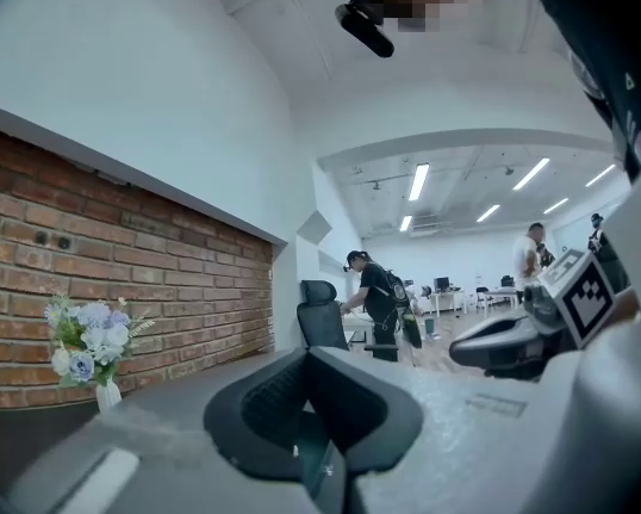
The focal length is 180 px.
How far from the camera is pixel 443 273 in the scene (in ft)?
15.984

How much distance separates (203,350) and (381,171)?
3310mm

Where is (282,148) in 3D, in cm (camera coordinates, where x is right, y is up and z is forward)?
(-26.9, 82.3, 121.4)

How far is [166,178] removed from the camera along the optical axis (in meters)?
0.406

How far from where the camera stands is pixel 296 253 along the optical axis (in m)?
1.133

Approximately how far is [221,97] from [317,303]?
4.150 ft

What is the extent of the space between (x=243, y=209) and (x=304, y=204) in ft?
1.590

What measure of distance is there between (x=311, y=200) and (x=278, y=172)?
0.299 m

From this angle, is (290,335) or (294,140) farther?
(294,140)

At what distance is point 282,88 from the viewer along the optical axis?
4.387ft

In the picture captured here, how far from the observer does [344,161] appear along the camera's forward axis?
137.6 centimetres

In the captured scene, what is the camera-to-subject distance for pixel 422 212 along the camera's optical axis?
15.611 ft

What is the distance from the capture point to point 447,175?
312.0 centimetres

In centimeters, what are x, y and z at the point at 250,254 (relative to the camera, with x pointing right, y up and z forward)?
(-39.8, 1.3, 98.0)

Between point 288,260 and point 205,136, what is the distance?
81.7cm

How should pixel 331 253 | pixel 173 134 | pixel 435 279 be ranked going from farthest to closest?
pixel 435 279 > pixel 331 253 > pixel 173 134

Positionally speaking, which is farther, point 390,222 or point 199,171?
point 390,222

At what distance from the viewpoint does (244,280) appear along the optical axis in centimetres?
90.7

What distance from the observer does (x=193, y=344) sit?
1.844ft

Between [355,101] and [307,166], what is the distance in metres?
0.801

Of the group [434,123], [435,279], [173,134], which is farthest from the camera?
[435,279]

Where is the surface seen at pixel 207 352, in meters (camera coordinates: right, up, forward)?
(-0.462, -0.405, 0.615)

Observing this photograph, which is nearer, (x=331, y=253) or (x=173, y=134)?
(x=173, y=134)
